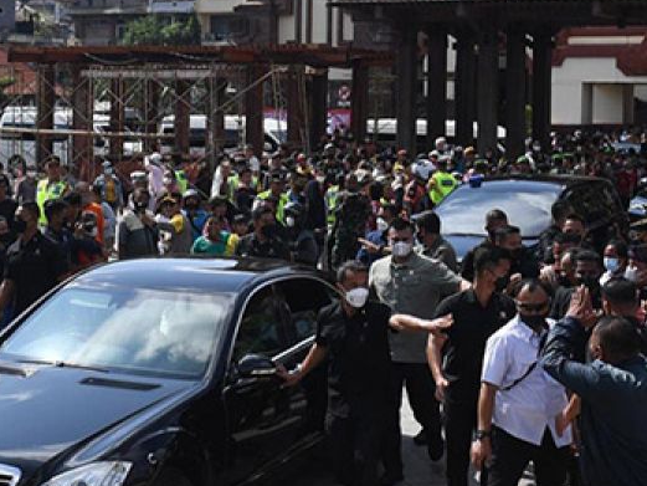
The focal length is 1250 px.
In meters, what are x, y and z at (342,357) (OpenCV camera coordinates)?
(0.11, 0.65, 7.20)

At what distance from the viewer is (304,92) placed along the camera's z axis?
27.3 m

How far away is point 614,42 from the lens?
1476 inches

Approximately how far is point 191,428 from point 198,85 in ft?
75.9

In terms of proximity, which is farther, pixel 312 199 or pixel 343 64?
pixel 343 64

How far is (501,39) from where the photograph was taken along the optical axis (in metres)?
25.2

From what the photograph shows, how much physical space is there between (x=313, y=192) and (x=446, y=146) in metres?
8.00

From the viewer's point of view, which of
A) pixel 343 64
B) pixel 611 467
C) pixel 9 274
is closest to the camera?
pixel 611 467

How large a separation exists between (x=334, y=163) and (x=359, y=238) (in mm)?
7008

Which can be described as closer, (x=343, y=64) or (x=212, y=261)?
(x=212, y=261)

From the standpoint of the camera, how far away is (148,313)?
7.59 m

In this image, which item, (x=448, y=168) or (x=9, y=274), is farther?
(x=448, y=168)

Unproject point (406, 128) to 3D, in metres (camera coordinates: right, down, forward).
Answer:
(1.73, -2.37, 25.79)

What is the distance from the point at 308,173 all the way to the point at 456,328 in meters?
9.83

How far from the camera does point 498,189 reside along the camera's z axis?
13.5 metres

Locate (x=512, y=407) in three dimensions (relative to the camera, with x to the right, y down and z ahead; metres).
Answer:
(0.95, 0.82, 6.30)

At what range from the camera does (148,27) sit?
252 feet

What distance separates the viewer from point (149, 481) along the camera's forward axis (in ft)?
20.6

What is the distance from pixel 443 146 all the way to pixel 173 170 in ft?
20.5

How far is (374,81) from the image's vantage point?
1776 inches

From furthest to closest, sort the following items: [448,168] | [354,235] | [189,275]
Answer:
[448,168]
[354,235]
[189,275]

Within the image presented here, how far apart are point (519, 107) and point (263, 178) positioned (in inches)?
337

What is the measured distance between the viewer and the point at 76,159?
2738 centimetres
